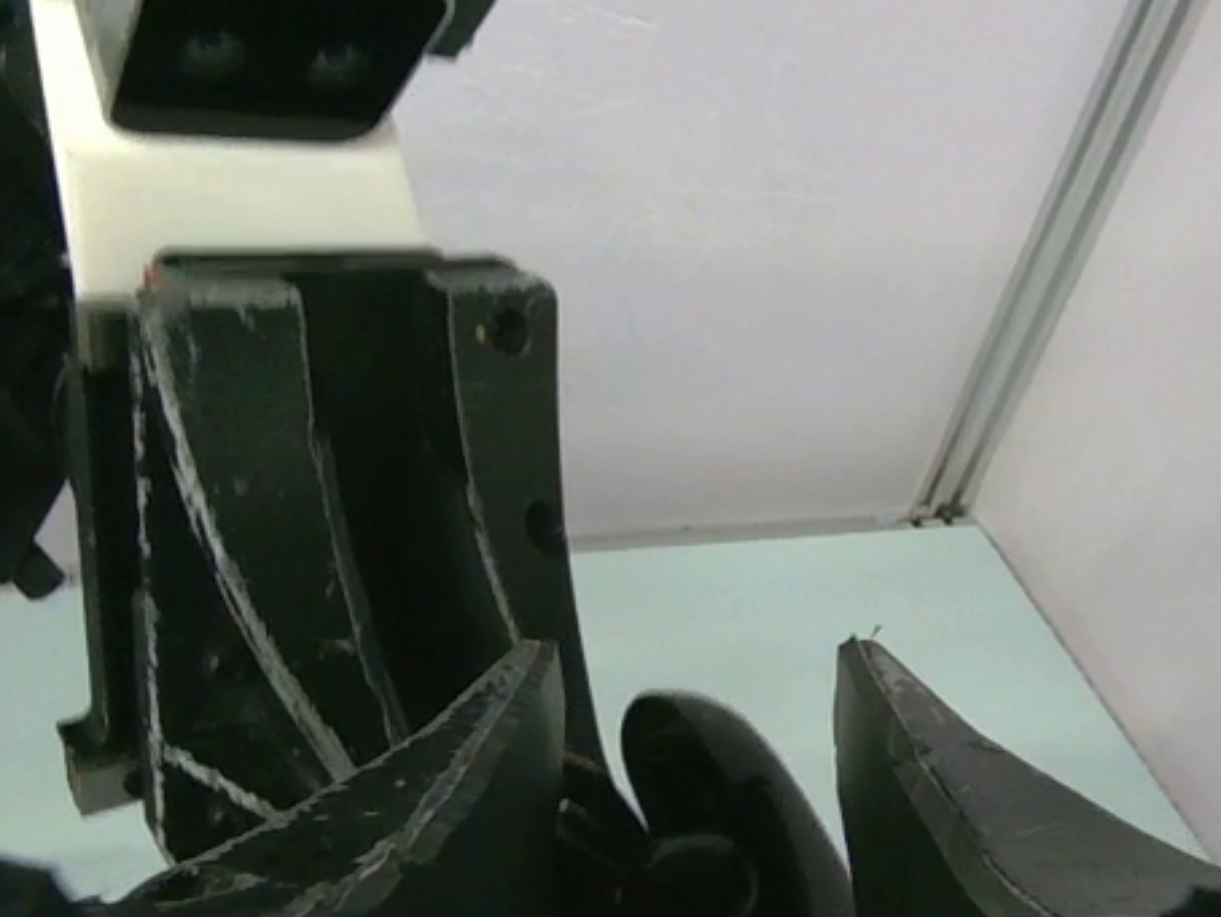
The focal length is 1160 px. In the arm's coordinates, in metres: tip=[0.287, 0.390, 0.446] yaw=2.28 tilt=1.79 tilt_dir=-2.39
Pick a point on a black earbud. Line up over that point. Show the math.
Black earbud: at (705, 888)
Spot straight below the gripper: (686, 707)
Error right in the image ≈ 0.003 m
Error up in the image ≈ -0.024 m
Image right, in the arm's axes = (cos(yaw), sin(yaw)) = (cos(2.28), sin(2.28)) = (-0.651, 0.759)
Image up, in the arm's axes = (-sin(yaw), cos(yaw)) = (-0.759, -0.651)
Move = error right × image right + error up × image up = 0.003 × (-0.651, 0.759) + (-0.024) × (-0.759, -0.651) = (0.016, 0.018) m
Goal = tip + move = (0.287, 0.390) + (0.016, 0.018) = (0.303, 0.408) m
Distance to move = √(0.016² + 0.018²) = 0.024 m
Lined up before moving (within 0.02 m)? 0.024 ≥ 0.02, so no
